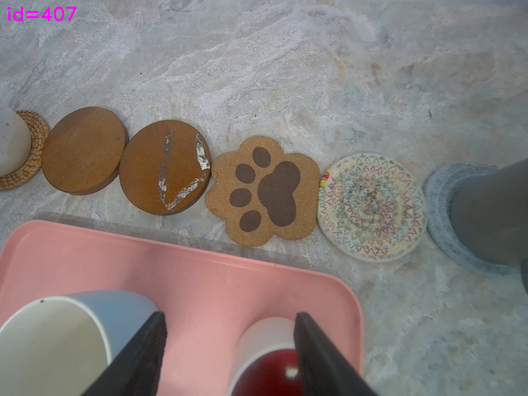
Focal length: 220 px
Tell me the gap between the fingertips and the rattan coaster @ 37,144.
Around 346 millimetres
